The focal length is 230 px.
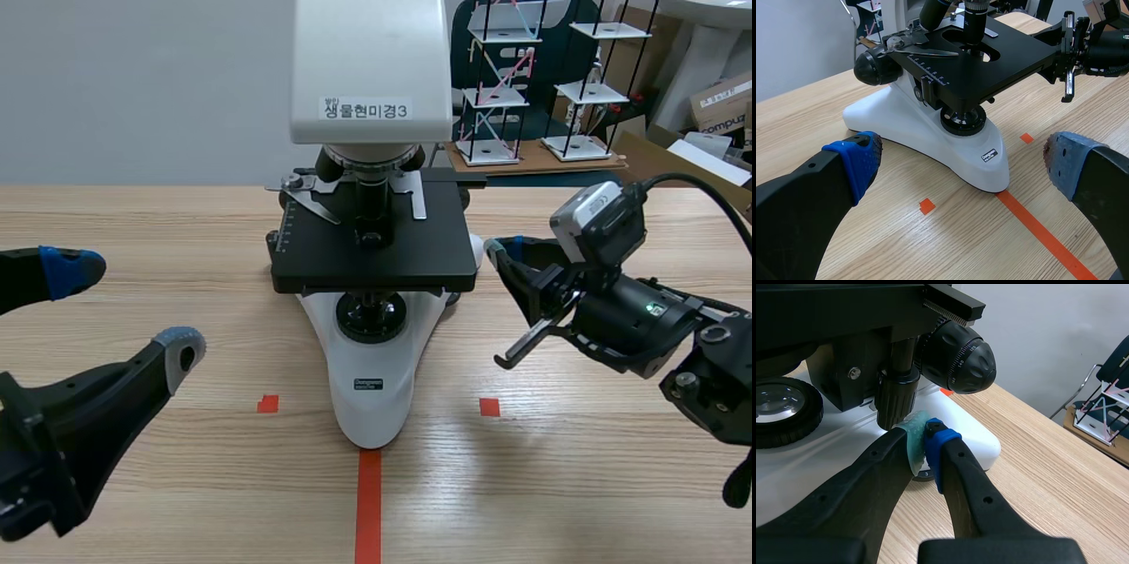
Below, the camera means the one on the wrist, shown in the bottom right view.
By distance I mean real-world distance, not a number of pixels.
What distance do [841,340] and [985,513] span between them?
138mm

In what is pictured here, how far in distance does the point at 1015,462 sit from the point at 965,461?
23.3 cm

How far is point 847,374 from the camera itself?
0.543ft

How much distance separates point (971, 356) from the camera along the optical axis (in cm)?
16.9

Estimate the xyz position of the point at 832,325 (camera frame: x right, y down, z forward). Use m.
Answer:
(-0.042, -0.036, 0.084)

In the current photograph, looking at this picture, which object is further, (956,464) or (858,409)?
(858,409)

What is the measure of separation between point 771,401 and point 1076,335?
1155mm

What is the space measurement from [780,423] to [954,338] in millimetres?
134

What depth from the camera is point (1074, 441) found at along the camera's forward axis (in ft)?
1.209

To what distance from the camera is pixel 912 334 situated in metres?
0.123

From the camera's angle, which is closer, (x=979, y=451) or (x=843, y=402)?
(x=843, y=402)

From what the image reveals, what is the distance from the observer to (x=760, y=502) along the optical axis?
15.1 cm

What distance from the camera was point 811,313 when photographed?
2.98 inches

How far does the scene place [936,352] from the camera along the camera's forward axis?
0.174m

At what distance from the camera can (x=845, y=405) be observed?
18.3cm

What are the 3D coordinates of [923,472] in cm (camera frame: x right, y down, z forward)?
(-2.3, 4.9, 22.6)

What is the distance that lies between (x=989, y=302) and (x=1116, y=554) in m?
1.029

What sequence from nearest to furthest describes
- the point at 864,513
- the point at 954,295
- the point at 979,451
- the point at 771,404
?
the point at 864,513 → the point at 954,295 → the point at 771,404 → the point at 979,451

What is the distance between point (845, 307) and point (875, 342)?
0.284ft

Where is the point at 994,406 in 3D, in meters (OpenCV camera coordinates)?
(0.081, -0.028, 0.381)

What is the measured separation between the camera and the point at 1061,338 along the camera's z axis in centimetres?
102.3

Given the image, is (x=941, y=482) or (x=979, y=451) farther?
(x=979, y=451)

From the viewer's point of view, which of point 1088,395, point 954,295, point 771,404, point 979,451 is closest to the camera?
point 954,295
